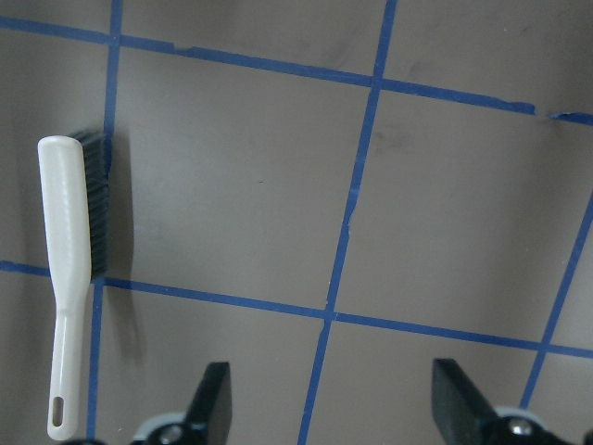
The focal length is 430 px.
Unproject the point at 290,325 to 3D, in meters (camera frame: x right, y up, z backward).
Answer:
(-0.012, -0.114, -0.458)

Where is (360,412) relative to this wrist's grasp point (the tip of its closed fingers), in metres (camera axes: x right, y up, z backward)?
(0.055, -0.157, -0.322)

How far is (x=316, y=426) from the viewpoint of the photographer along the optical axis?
0.487 metres

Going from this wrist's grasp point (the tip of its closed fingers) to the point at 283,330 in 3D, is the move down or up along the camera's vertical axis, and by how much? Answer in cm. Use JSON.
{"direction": "down", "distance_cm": 5.9}

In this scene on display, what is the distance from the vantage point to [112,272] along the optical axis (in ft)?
1.458

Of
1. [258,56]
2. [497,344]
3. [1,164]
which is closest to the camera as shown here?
[258,56]

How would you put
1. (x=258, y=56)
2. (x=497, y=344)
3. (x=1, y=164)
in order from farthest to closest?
(x=497, y=344) → (x=1, y=164) → (x=258, y=56)

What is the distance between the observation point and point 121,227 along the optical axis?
1.420ft

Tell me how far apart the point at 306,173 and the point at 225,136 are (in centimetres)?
8.5

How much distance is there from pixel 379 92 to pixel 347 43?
53mm

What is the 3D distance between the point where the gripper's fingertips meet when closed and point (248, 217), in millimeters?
284

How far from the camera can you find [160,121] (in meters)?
0.407

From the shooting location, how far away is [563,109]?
0.401 m

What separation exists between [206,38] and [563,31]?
32.4cm

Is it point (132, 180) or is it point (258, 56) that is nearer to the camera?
point (258, 56)

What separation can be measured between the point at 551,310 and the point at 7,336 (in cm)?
58.6

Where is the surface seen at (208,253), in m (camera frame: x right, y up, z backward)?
(-0.096, -0.035, -0.439)

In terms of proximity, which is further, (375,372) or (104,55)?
(375,372)

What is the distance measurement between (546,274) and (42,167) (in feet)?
1.610

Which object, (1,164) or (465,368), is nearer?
(1,164)

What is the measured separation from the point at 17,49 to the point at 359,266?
0.385 m

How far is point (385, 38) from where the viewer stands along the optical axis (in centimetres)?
38.8

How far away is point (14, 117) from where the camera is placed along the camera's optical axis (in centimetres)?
40.7

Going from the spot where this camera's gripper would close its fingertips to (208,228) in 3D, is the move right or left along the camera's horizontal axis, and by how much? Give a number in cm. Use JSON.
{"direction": "left", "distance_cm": 10.6}

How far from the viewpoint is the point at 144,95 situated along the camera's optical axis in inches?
15.80

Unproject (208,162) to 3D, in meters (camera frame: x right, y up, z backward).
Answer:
(-0.091, 0.055, -0.416)

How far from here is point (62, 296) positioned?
0.387 m
